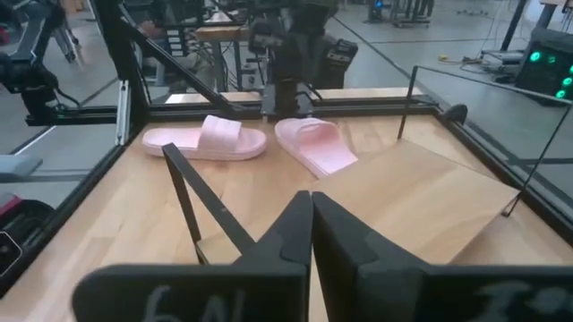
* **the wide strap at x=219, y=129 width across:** 68 mm
